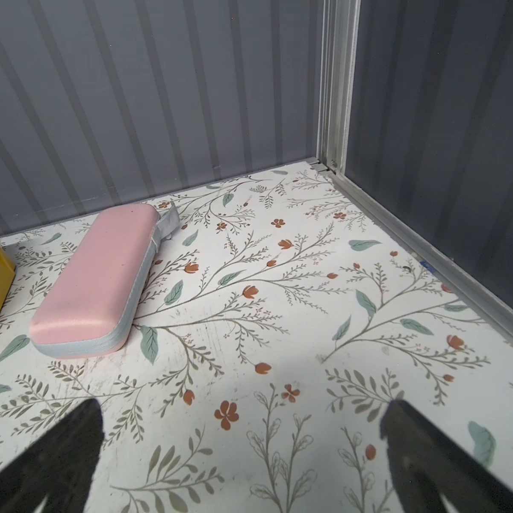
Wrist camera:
Depth estimate for the pale pink case near (84,316), please. [cm] Roughly is fine. Answer: 22 centimetres
The pale pink case near (84,316): how long? [cm] Roughly is fine. Answer: 17 centimetres
